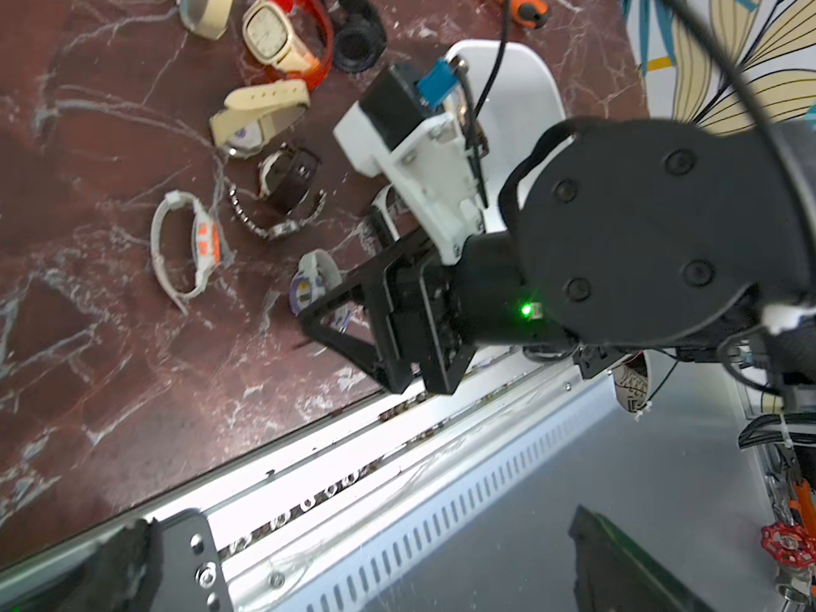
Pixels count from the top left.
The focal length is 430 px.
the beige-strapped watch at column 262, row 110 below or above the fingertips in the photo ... Above.
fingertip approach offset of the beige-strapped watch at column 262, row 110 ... 24.6 centimeters.
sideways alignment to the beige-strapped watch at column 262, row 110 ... Left 6.9 centimeters.
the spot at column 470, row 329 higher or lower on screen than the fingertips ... Higher.
